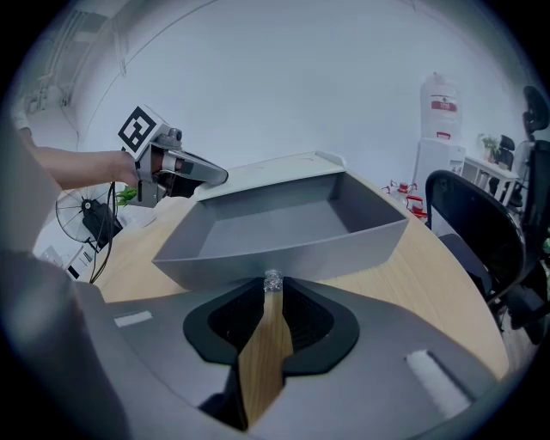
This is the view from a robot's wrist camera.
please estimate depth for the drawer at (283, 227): 190 mm
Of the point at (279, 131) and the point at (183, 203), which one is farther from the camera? The point at (279, 131)
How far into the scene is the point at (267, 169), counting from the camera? 238 mm
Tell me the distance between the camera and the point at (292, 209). 220 mm
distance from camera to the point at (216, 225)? 225 mm
